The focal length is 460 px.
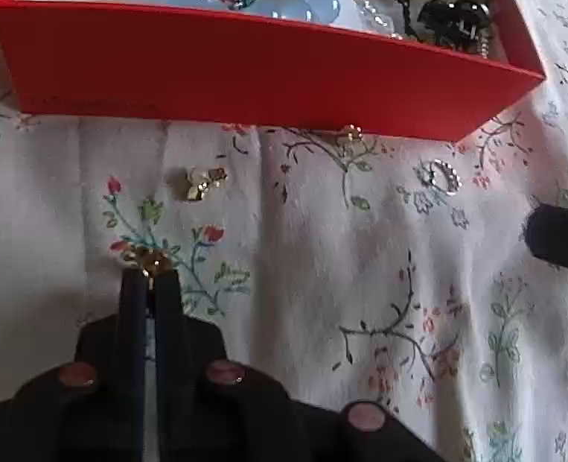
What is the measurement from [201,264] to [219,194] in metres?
0.02

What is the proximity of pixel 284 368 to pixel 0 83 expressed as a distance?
13.3cm

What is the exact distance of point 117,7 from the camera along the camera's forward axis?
0.300 ft

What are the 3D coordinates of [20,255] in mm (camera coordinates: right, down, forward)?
(-75, 9, 118)

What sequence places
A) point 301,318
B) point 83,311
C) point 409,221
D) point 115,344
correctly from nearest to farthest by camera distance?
point 115,344
point 83,311
point 301,318
point 409,221

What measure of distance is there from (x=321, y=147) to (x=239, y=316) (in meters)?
0.07

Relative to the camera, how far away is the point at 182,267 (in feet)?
0.45

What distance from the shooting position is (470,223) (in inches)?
7.00

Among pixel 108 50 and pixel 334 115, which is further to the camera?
pixel 334 115

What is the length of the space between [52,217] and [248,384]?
0.272ft

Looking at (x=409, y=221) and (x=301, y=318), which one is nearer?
(x=301, y=318)

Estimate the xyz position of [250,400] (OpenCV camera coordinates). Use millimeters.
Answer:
(-4, 30, 77)

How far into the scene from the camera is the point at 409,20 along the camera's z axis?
0.15 m

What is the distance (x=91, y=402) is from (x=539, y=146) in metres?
0.22

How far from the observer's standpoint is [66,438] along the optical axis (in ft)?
0.21

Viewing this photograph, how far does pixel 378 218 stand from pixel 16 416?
0.13 metres

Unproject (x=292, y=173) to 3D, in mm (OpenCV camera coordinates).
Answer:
(3, -20, 157)

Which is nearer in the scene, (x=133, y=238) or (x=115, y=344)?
(x=115, y=344)

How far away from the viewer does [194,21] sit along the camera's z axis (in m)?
0.10

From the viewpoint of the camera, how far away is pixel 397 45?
11.9cm

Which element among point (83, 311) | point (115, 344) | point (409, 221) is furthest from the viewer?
point (409, 221)

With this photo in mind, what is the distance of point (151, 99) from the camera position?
0.13m

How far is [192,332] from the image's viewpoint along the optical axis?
0.319 ft
